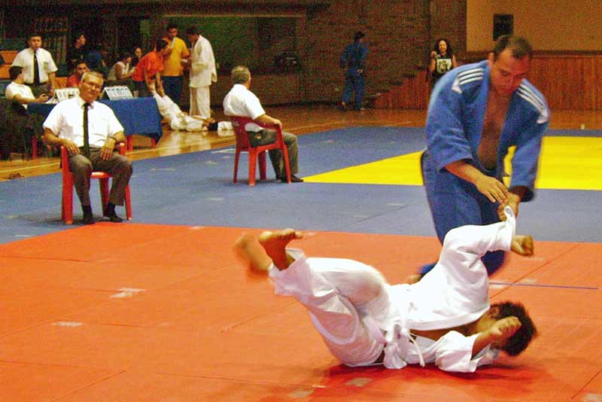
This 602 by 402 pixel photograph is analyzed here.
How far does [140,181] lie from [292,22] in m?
14.1

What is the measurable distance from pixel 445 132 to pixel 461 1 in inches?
746

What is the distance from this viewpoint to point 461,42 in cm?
2298

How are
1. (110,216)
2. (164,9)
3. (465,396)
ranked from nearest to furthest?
(465,396)
(110,216)
(164,9)

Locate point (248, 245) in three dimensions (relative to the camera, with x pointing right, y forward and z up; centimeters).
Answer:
(-21, 421, -18)

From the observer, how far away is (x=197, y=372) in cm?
451

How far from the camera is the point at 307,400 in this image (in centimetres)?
410

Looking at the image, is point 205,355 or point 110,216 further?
point 110,216

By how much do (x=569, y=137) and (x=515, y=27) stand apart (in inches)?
308

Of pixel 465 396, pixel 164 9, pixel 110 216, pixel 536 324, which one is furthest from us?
pixel 164 9

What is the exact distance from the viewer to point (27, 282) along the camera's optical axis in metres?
6.51

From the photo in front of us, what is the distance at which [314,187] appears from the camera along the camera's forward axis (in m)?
10.8

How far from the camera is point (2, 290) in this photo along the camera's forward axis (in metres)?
6.29

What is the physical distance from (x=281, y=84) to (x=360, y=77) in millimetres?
2772

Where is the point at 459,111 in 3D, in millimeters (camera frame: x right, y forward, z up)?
(722, 4719, 410)

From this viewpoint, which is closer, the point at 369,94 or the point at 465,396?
the point at 465,396

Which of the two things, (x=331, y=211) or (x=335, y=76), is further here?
(x=335, y=76)

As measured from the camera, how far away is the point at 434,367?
4.52m

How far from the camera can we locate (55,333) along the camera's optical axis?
5242mm

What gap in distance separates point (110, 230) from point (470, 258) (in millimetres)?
4700

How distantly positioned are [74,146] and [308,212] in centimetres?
211

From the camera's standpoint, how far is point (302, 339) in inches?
199

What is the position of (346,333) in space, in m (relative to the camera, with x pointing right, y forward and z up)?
(0.19, 4.32, -0.55)
